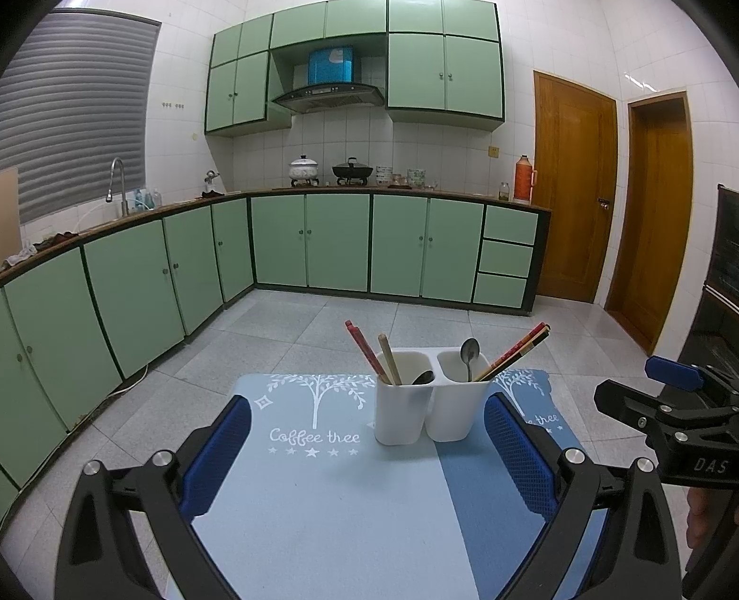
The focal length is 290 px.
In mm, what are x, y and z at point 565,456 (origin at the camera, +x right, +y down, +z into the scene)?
(60, 47, 64)

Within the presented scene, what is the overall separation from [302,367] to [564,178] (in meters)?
2.473

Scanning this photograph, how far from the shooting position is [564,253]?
215.5 centimetres

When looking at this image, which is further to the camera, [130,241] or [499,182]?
[499,182]

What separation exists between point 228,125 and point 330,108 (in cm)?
86.5

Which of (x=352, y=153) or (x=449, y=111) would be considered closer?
(x=449, y=111)

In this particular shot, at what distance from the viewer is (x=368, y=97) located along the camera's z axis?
1.751 m

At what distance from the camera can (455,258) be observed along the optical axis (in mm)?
1862

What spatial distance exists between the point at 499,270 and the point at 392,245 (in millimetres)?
750

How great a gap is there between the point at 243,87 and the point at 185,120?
21.03 inches

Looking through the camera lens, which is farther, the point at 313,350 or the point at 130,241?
the point at 313,350

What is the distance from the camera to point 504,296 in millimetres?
1884

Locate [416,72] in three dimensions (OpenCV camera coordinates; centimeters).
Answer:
(31.3, -152.4, 147.9)

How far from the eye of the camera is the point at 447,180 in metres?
2.148

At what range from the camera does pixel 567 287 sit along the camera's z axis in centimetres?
226.2

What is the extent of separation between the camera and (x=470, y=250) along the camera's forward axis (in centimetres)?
181.6

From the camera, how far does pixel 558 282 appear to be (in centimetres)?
226.5

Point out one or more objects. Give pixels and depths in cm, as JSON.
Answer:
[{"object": "red chopsticks", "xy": [365, 348], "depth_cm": 28.3}, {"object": "pale stick", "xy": [389, 358], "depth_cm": 27.7}, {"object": "metal spoon", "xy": [469, 353], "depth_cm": 37.9}, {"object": "blue mat", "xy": [320, 502], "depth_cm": 28.5}, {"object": "dark spoon", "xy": [423, 377], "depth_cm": 32.9}, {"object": "holder", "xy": [422, 400], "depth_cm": 33.6}]
